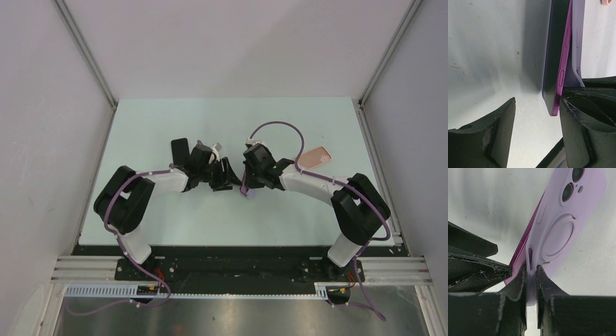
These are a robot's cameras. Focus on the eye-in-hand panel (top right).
<question>The point at (500,157) — depth in centimeters? Just the number.</question>
<answer>9.2</answer>
<question>Give the depth of the magenta phone at (555,52) relative to the camera. Measure in centimeters. Just the number.</question>
<answer>14.7</answer>
<question>Which object has the greater depth, the point at (565,124) or the point at (534,12)?</question>
<answer>point at (534,12)</answer>
<question>Depth of the desk at (478,52) from the viewer in centimeters? Just the number.</question>
<answer>13.1</answer>
